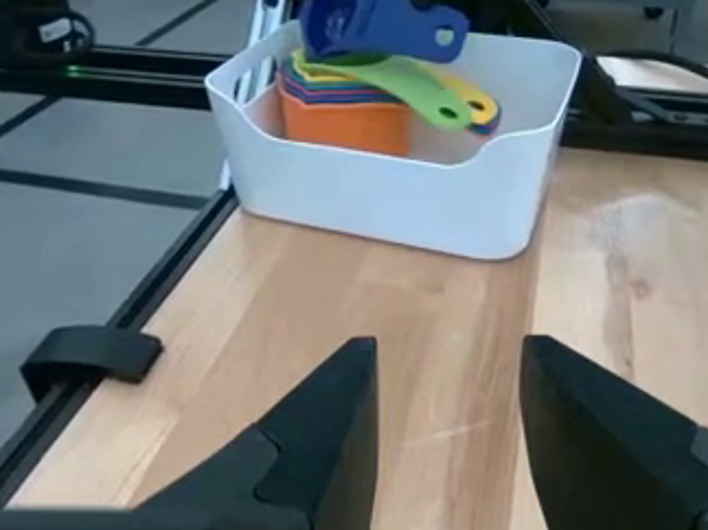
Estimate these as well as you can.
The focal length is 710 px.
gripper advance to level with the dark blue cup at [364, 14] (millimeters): 314
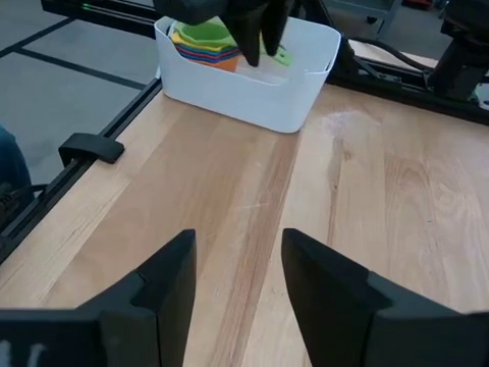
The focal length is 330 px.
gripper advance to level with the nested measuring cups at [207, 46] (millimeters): 300
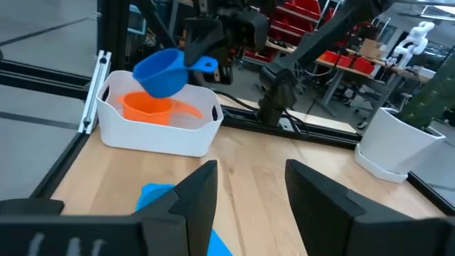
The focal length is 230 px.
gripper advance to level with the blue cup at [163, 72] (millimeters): 214
